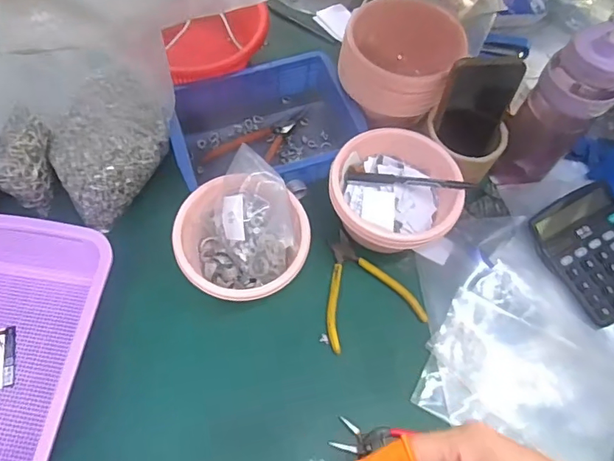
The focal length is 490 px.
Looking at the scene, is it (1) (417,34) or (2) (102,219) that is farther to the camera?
(1) (417,34)

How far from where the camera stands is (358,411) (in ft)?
1.952

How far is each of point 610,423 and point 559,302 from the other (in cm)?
13.4

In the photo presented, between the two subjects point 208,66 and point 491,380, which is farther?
point 208,66

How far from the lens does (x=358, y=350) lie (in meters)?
0.613

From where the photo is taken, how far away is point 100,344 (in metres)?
0.555

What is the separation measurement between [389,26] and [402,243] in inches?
12.12

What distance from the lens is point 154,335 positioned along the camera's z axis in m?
0.589

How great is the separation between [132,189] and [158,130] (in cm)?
8.4

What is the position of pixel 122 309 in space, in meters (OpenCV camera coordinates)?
(-0.221, 0.093, 0.576)

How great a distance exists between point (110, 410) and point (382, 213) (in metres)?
0.382

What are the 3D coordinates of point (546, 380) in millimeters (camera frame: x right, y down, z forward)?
(268, 167, 604)

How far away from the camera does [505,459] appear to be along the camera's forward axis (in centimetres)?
26.8

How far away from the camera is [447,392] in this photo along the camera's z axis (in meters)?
0.584

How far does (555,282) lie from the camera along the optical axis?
0.635m

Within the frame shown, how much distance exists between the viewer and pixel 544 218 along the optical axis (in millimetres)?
632

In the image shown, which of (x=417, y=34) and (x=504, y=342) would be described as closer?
(x=504, y=342)

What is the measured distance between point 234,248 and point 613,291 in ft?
1.492

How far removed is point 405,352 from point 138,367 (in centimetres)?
31.3

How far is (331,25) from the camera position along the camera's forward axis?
81.4cm

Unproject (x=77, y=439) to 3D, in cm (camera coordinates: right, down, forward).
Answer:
(-24.4, 22.0, 51.8)
